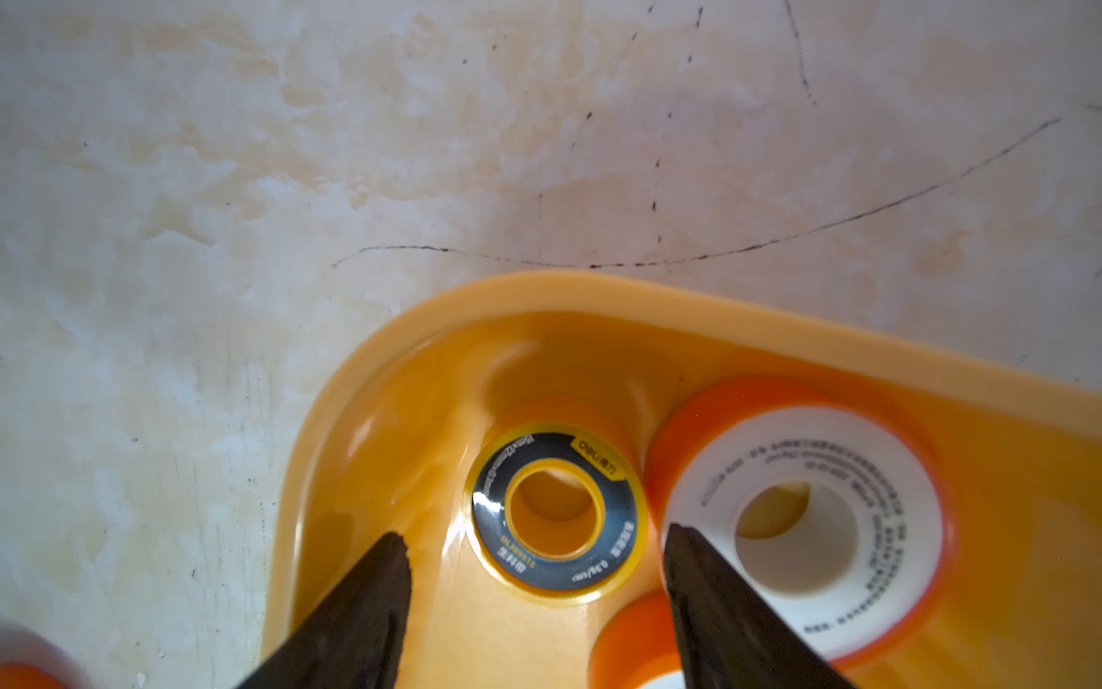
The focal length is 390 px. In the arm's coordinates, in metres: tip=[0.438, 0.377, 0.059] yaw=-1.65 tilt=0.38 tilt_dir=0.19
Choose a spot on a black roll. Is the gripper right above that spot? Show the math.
Black roll: pixel (555, 515)
Spot straight below the gripper: (547, 513)
Offset right in the image ≈ 0.002 m
Offset up in the image ≈ -0.001 m
Image right, in the arm's axes = (cos(yaw), sin(yaw)) = (cos(-1.65), sin(-1.65)) = (-0.079, -0.997)
Image up, in the arm's axes = (-sin(yaw), cos(yaw)) = (0.997, -0.079)
Move = offset right × image right + offset up × image up = 0.002 × (-0.079, -0.997) + (-0.001) × (0.997, -0.079) = (-0.001, -0.002) m
Goal = tip + move = (0.438, 0.377) + (-0.001, -0.002) = (0.437, 0.375) m
Length of the move = √((-0.001)² + (-0.002)²) = 0.002 m
Lined up (within 0.02 m)? 0.002 < 0.02, so yes
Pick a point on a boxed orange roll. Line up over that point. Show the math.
Boxed orange roll: pixel (806, 523)
Spot straight below the gripper: (547, 513)
Offset right in the image ≈ 0.073 m
Offset up in the image ≈ -0.001 m
Image right, in the arm's axes = (cos(yaw), sin(yaw)) = (cos(-1.65), sin(-1.65)) = (-0.079, -0.997)
Image up, in the arm's axes = (-sin(yaw), cos(yaw)) = (0.997, -0.079)
Move = offset right × image right + offset up × image up = 0.073 × (-0.079, -0.997) + (-0.001) × (0.997, -0.079) = (-0.007, -0.073) m
Goal = tip + move = (0.438, 0.377) + (-0.007, -0.073) = (0.431, 0.304) m
Length of the move = √((-0.007)² + (-0.073)²) = 0.073 m
Already lined up (within 0.02 m)? 0.073 ≥ 0.02, so no
